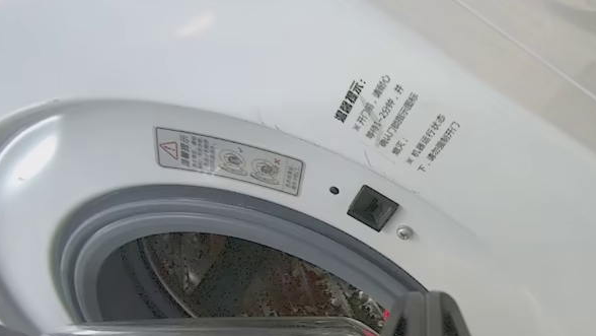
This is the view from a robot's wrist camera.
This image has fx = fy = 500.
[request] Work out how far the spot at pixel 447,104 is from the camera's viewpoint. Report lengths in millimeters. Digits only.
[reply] 192
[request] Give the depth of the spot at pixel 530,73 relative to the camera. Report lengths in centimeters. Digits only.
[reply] 18.0
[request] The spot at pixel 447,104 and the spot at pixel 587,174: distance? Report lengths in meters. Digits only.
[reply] 0.065
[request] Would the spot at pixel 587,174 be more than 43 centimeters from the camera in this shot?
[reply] No.
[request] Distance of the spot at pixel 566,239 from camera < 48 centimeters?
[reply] Yes.
